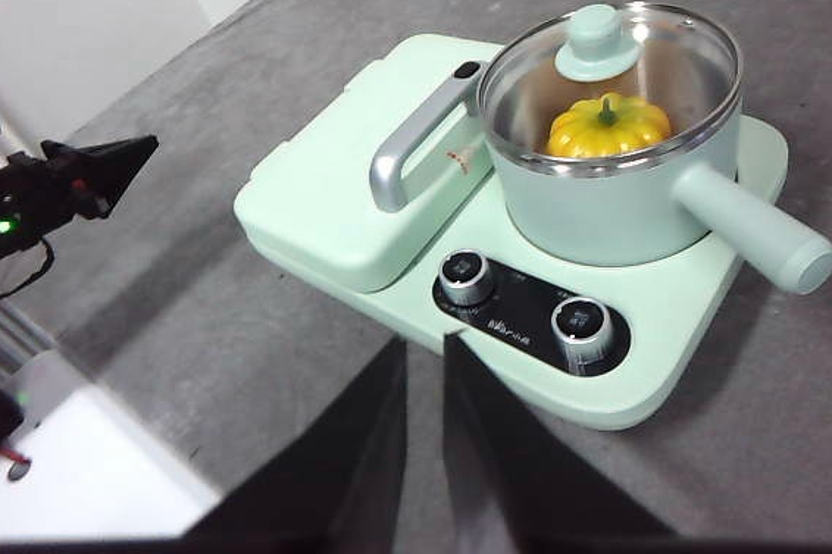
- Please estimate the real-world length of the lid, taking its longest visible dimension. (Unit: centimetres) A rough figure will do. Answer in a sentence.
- I make the lid about 15 centimeters.
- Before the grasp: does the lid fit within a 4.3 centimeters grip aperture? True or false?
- false
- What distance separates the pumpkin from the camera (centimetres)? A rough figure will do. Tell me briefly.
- About 43 centimeters from the camera.
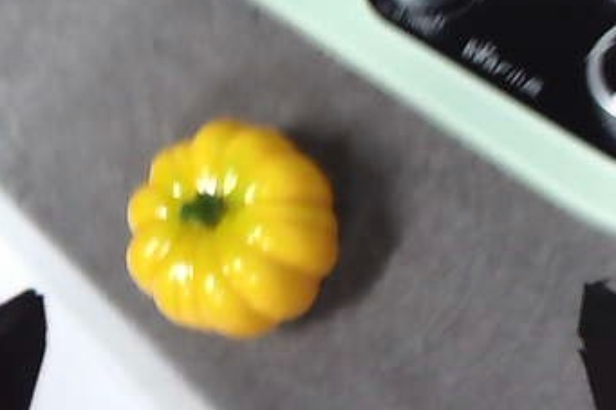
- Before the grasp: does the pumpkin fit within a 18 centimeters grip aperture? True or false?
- true
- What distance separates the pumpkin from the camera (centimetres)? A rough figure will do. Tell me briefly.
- About 29 centimeters from the camera.
